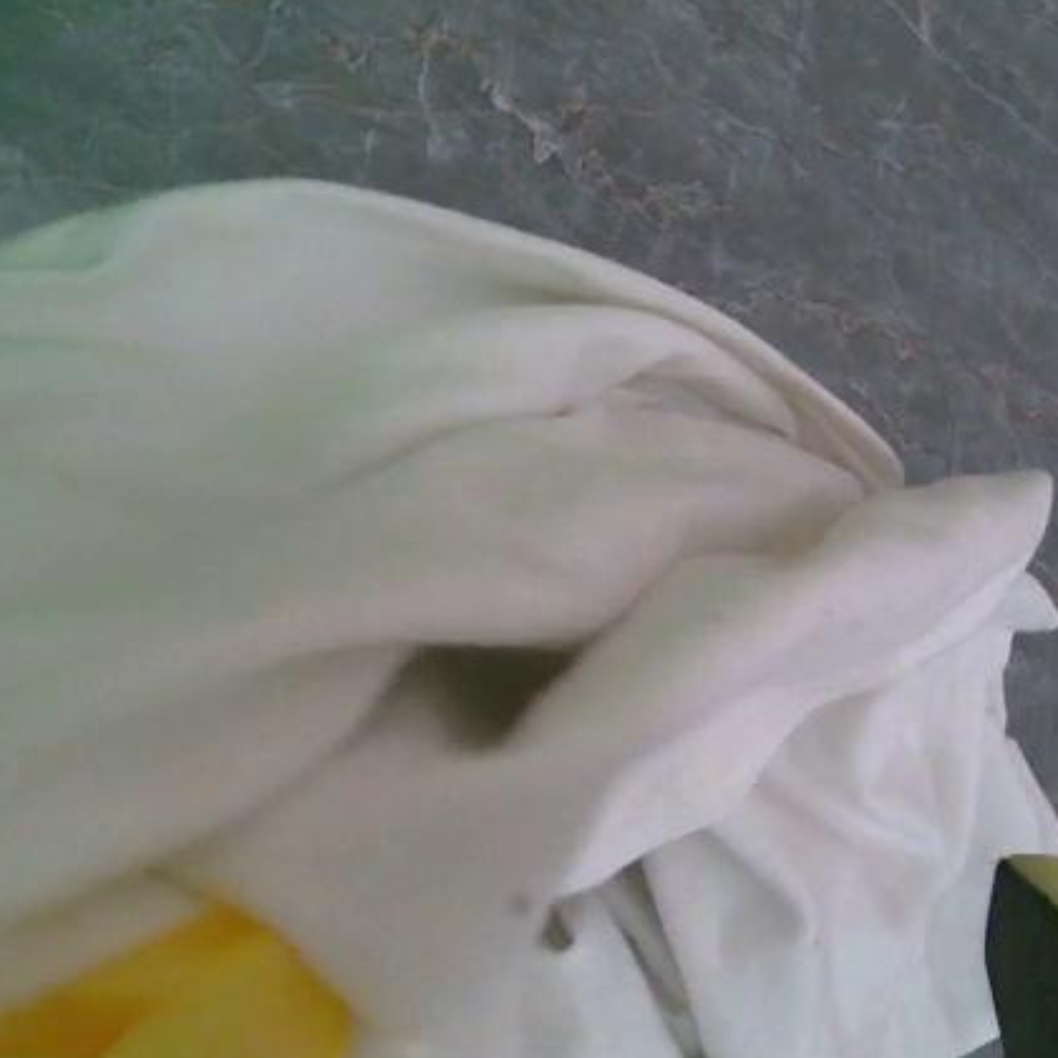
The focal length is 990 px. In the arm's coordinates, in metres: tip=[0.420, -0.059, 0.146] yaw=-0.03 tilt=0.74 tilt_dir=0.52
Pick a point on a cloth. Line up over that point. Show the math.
Cloth: pixel (356, 568)
Going straight down, the gripper lands at: (370, 737)
Offset right in the picture ≈ 0.002 m
Offset up in the picture ≈ 0.026 m
Picture right, in the arm's axes = (cos(yaw), sin(yaw)) = (cos(-0.03), sin(-0.03)) = (1.000, -0.030)
Picture up, in the arm's axes = (-sin(yaw), cos(yaw)) = (0.030, 1.000)
Move = offset right × picture right + offset up × picture up = 0.002 × (1.000, -0.030) + 0.026 × (0.030, 1.000) = (0.003, 0.026) m
New position = tip + move = (0.420, -0.059) + (0.003, 0.026) = (0.423, -0.033) m
Distance to move = √(0.003² + 0.026²) = 0.026 m
Lined up before moving (within 0.02 m)? 0.026 ≥ 0.02, so no
